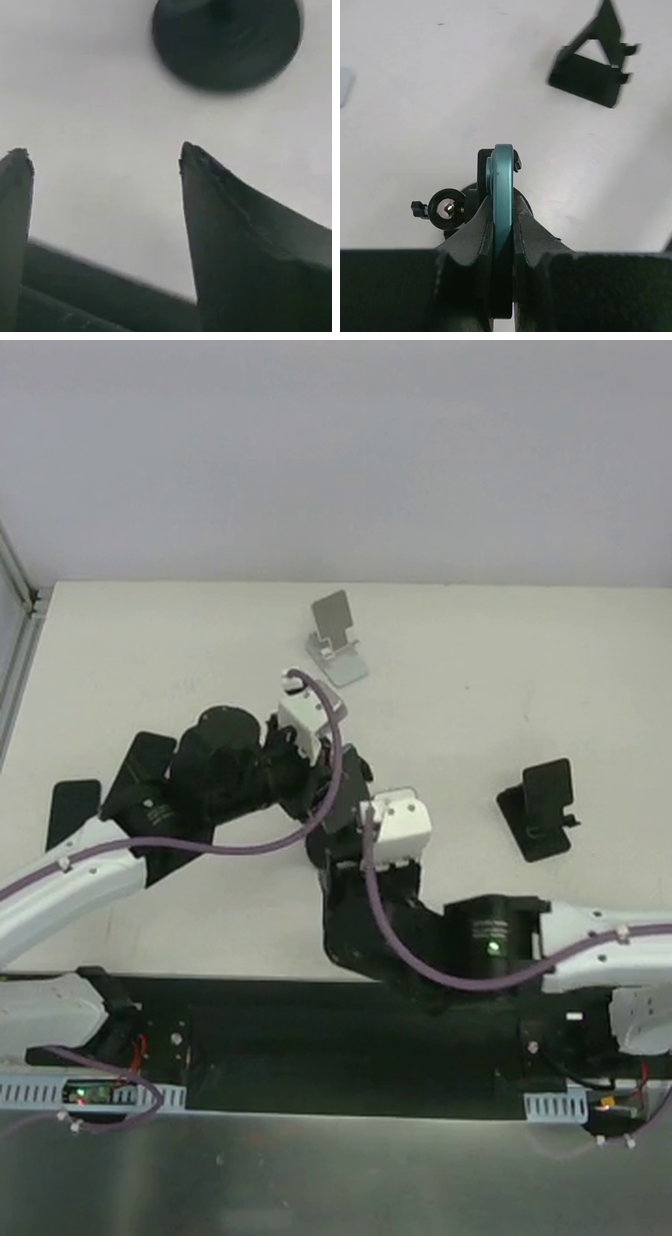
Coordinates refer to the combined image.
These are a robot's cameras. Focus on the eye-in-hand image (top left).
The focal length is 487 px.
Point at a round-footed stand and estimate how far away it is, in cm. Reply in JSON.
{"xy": [228, 33], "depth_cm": 35.2}
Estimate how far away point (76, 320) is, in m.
0.337
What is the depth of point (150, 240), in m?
0.343
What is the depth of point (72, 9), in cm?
40.6
